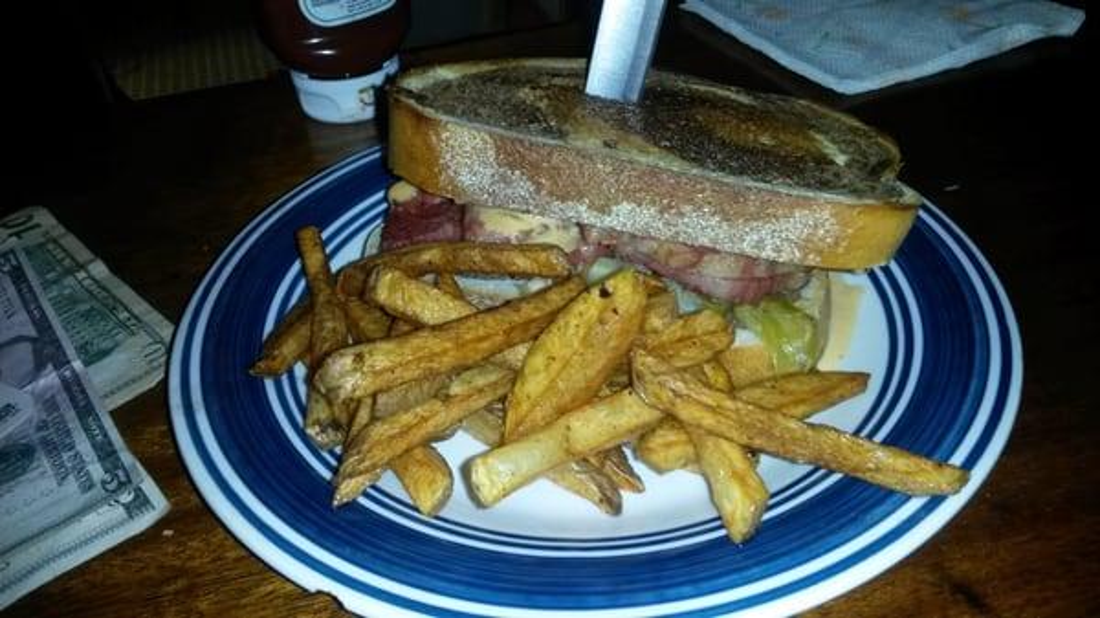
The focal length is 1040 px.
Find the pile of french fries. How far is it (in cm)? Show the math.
Location: (549, 387)
Edge pixels: (268, 338), (967, 475)
Apparent span = √((967 − 268)² + (475 − 338)²) = 712 px
Actual span ≈ 18.2 cm
Depth = focal length × actual span ÷ apparent span = 1040 × 18.2 ÷ 712 = 26.6 cm
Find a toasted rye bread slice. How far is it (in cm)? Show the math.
Location: (653, 158)
Edge pixels: (393, 114), (917, 206)
Apparent span = √((917 − 393)² + (206 − 114)²) = 532 px
Actual span ≈ 16.5 cm
Depth = focal length × actual span ÷ apparent span = 1040 × 16.5 ÷ 532 = 32.3 cm
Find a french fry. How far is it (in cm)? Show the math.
Location: (787, 431)
Edge pixels: (637, 380), (956, 490)
Apparent span = √((956 − 637)² + (490 − 380)²) = 337 px
Actual span ≈ 8.4 cm
Depth = focal length × actual span ÷ apparent span = 1040 × 8.4 ÷ 337 = 25.9 cm
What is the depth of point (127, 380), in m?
0.324
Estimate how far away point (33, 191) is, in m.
0.425
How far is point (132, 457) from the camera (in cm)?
29.7
